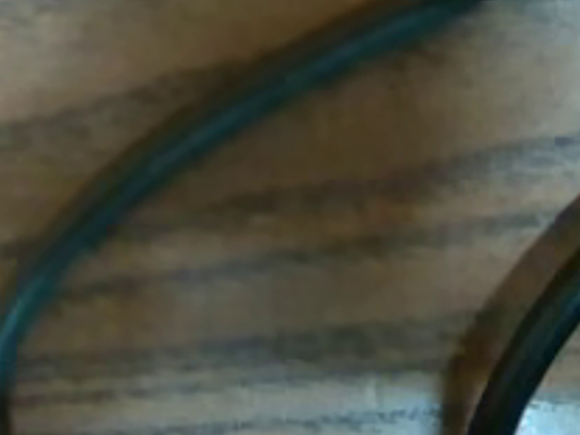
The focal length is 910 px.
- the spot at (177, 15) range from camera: 8.8 cm
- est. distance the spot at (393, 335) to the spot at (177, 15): 3.9 cm
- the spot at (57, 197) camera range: 9.6 cm
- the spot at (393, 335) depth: 9.5 cm
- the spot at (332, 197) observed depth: 9.1 cm
